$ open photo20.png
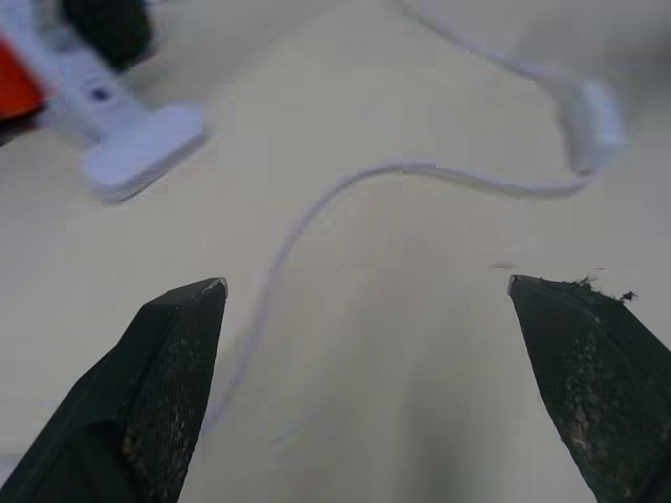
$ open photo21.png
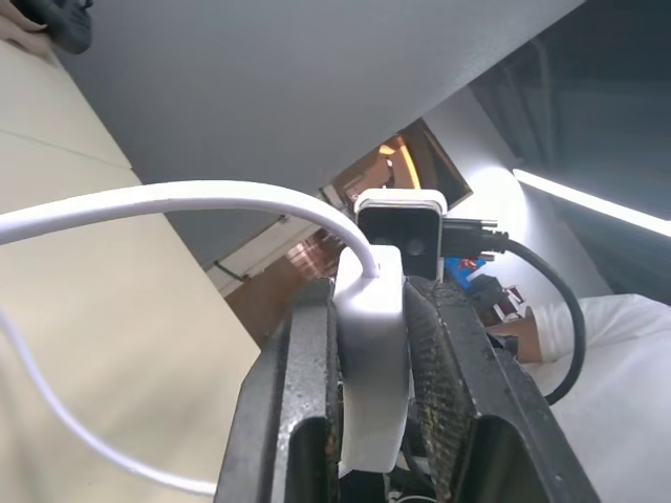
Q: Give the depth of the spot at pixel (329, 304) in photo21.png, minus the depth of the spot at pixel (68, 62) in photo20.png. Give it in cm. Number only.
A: -15.6
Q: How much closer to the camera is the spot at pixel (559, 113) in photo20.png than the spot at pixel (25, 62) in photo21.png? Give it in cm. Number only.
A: 23.0
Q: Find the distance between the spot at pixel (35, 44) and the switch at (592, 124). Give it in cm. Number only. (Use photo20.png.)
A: 32.5
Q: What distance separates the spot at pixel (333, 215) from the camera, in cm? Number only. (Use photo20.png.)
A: 20.7
